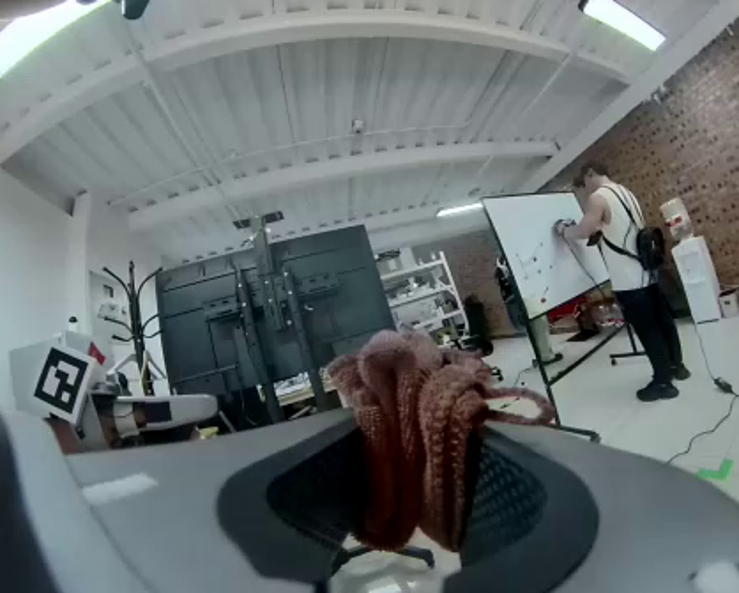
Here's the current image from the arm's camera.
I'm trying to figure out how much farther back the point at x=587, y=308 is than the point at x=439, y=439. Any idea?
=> 8.3 feet
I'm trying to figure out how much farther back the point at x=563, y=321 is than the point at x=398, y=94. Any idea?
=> 3.4 feet
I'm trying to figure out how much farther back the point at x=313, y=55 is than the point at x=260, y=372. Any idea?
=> 0.9 feet
